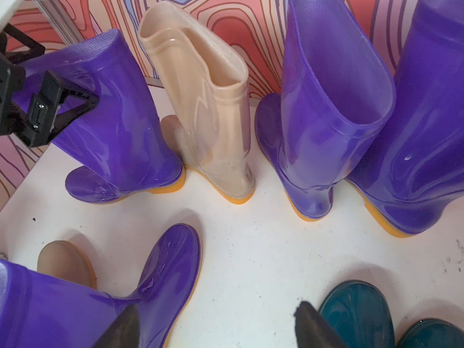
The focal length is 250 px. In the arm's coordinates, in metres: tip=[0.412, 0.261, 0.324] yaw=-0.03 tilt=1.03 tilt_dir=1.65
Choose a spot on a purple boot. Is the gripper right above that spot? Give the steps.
Purple boot: pixel (112, 115)
Spot straight below the gripper: (260, 334)
Offset right in the image ≈ -0.155 m
Offset up in the image ≈ 0.213 m
Image right, in the arm's axes = (cos(yaw), sin(yaw)) = (cos(-0.03), sin(-0.03)) = (1.000, -0.030)
Image up, in the arm's axes = (-sin(yaw), cos(yaw)) = (0.030, 1.000)
Move = offset right * image right + offset up * image up = -0.155 * (1.000, -0.030) + 0.213 * (0.030, 1.000) = (-0.149, 0.218) m
New position = tip + move = (0.412, 0.261) + (-0.149, 0.218) = (0.263, 0.479) m
Distance to move = sqrt((-0.149)^2 + 0.218^2) = 0.264 m
Lined up (within 0.02 m)? 0.264 >= 0.02, so no
